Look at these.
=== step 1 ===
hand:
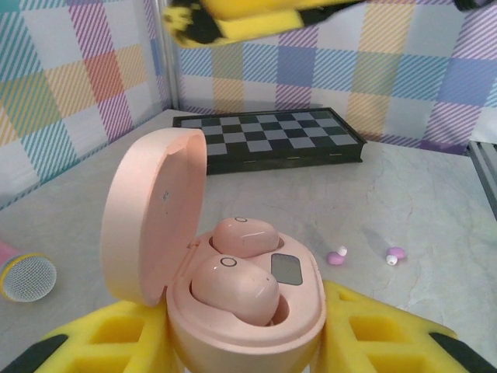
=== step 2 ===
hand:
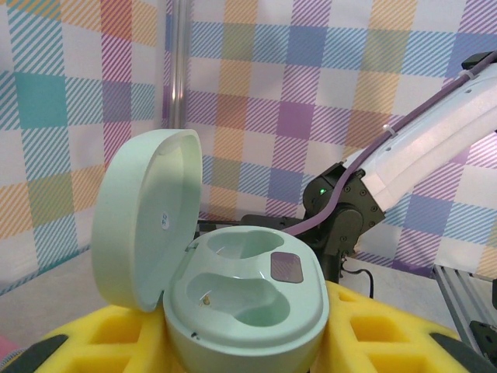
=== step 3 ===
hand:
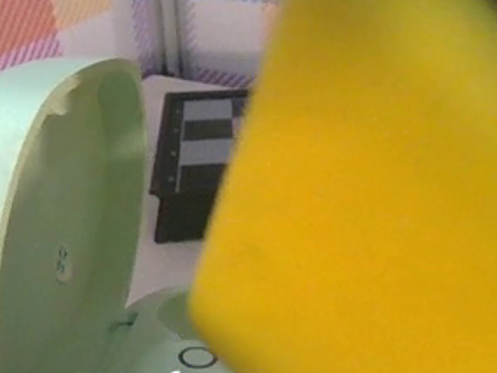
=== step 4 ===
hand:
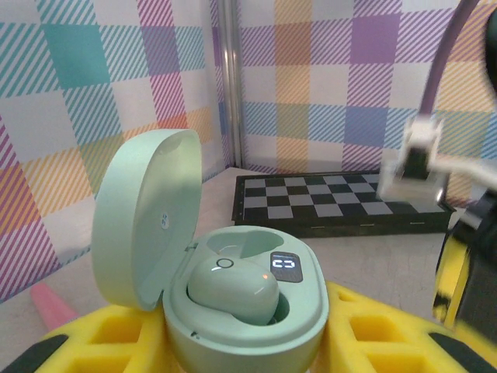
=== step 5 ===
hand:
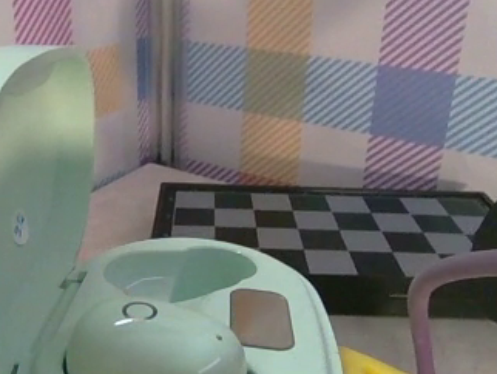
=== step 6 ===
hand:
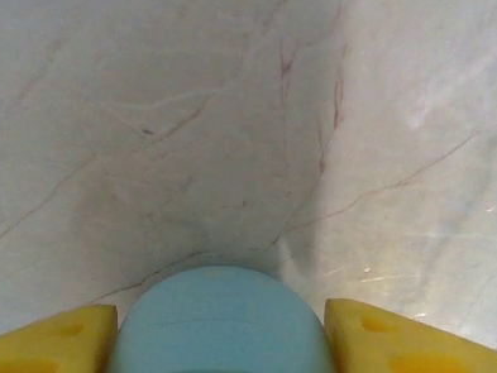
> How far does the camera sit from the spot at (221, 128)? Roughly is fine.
about 8 cm
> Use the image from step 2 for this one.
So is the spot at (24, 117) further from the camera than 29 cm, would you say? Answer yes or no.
yes
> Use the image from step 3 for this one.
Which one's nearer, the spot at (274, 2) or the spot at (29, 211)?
the spot at (29, 211)
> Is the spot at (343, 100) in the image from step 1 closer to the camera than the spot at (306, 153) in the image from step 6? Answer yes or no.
no
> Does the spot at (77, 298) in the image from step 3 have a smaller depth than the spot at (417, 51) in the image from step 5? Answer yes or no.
yes
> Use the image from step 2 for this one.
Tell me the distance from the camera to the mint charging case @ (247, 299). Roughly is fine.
about 7 cm
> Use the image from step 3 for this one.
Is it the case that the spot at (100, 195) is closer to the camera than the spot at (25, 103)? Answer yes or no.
no
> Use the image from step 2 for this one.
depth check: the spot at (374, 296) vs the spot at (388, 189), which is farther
the spot at (374, 296)
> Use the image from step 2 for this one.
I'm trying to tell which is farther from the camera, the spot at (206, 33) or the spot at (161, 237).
the spot at (206, 33)
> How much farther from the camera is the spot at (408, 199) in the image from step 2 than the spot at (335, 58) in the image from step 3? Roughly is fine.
69 cm
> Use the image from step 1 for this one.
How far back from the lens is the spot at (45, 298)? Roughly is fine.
about 34 cm
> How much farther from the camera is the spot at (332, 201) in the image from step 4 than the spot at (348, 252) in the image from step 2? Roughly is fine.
22 cm
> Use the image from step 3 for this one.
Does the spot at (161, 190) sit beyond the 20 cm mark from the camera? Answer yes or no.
yes
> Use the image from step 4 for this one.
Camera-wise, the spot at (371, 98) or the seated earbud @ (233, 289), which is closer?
the seated earbud @ (233, 289)
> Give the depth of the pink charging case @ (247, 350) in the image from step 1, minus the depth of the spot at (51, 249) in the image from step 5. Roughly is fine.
-3 cm
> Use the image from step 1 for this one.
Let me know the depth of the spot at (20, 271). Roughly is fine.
about 32 cm
